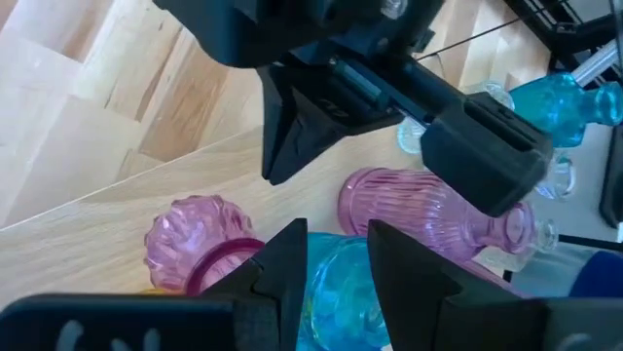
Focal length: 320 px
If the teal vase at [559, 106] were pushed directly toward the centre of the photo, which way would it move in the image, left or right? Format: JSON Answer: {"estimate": "left"}
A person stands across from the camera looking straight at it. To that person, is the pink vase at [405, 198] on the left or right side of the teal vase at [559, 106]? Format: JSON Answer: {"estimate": "right"}
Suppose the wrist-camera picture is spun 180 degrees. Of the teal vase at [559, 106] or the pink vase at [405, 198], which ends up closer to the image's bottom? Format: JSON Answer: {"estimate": "the teal vase"}
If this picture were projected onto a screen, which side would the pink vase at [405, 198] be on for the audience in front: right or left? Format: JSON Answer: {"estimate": "right"}
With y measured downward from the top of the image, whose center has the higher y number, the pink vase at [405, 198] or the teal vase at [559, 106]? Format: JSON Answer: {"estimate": "the pink vase"}
